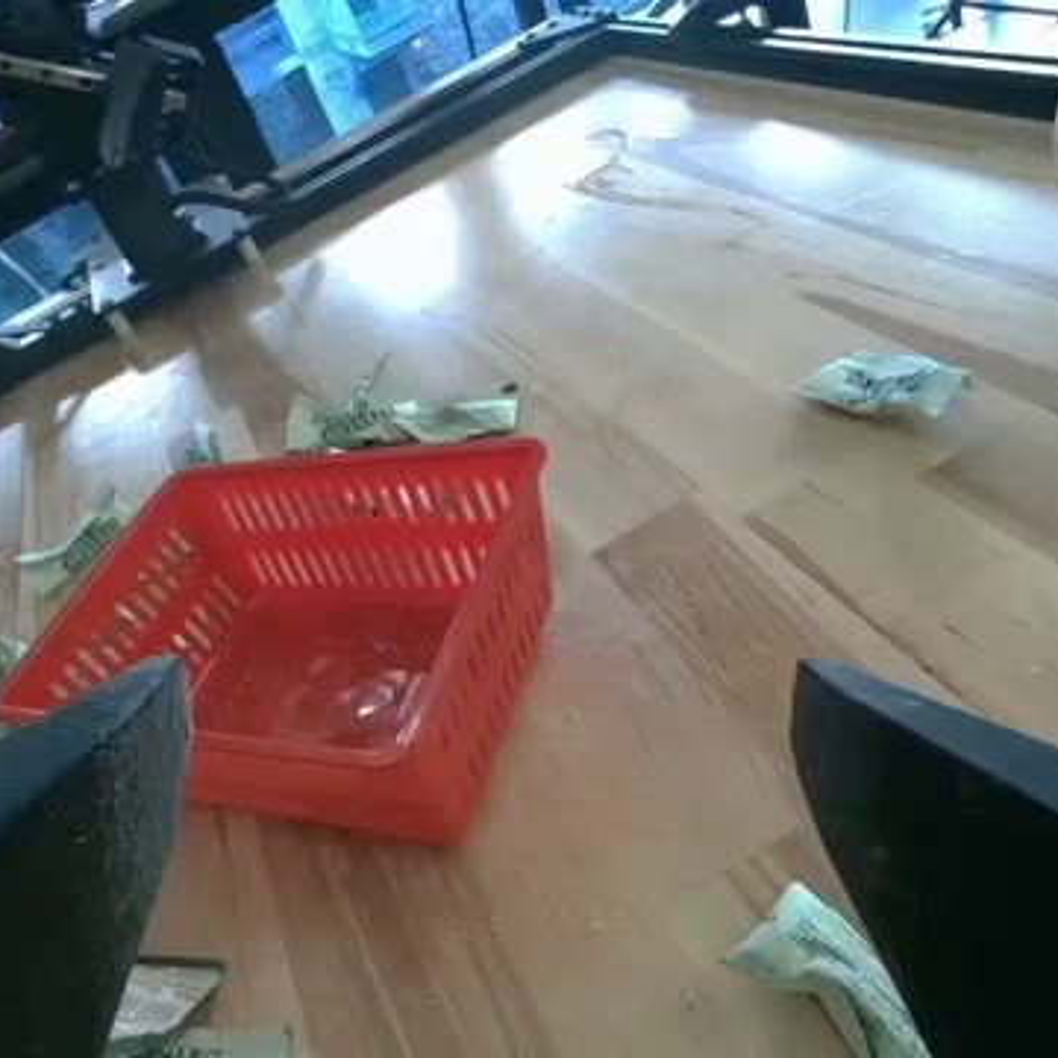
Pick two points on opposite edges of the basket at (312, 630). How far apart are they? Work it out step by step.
Physical span ≈ 11.7 cm
Edges: (242, 808), (307, 456)
Span in pixels = √((307 − 242)² + (808 − 456)²) = 358 px
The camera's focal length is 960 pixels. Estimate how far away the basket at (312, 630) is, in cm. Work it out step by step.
Depth = focal length × physical span / span in pixels = 960 × 11.7 / 358 = 31.4 cm
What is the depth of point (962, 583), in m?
0.255
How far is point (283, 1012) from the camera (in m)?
0.239
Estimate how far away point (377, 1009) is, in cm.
22.9
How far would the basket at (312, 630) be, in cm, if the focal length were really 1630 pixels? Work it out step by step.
Depth = focal length × physical span / span in pixels = 1630 × 11.7 / 358 = 53.3 cm
